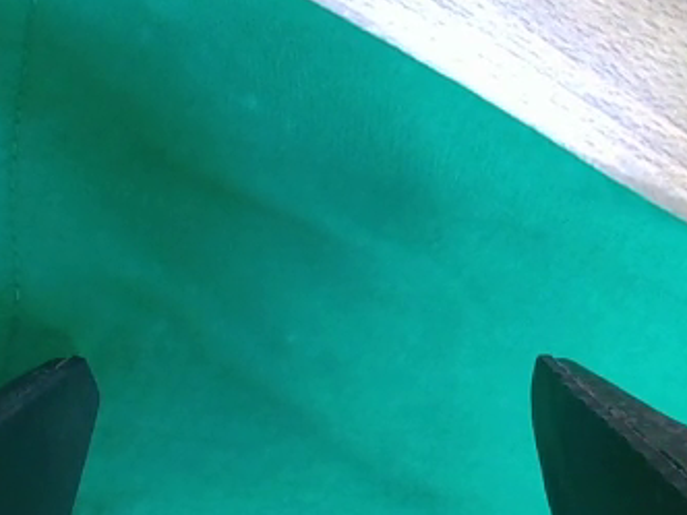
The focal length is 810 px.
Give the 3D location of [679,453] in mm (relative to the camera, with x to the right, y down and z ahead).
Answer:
(40, 24, 96)

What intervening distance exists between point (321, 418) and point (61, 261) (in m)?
0.071

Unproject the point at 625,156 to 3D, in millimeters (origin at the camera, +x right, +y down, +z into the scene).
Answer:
(68, -24, 196)

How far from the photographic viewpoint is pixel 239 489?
189 millimetres

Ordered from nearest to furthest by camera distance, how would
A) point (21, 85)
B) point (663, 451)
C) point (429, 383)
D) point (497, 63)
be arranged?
1. point (663, 451)
2. point (21, 85)
3. point (497, 63)
4. point (429, 383)

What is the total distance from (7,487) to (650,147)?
160 mm

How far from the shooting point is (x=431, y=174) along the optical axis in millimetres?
179

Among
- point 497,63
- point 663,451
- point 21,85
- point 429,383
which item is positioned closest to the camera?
point 663,451

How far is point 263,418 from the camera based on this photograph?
0.185 meters

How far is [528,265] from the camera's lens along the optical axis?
0.196m

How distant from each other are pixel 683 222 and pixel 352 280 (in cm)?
9.0

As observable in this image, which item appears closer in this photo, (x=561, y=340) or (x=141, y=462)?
(x=141, y=462)

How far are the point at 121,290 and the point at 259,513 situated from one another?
0.221 ft

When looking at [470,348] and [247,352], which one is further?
[470,348]

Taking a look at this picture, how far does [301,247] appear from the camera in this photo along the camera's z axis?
17.5 centimetres

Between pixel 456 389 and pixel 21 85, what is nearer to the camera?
pixel 21 85

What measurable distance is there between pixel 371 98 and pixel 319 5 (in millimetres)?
21

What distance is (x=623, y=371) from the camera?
219 millimetres

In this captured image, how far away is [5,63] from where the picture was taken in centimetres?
14.2

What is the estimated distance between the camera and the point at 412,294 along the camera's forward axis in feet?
0.617

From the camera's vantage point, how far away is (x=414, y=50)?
6.64 inches

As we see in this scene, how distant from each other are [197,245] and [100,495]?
0.202 ft

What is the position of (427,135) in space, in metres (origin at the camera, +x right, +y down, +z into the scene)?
(0.018, -0.026, 0.176)
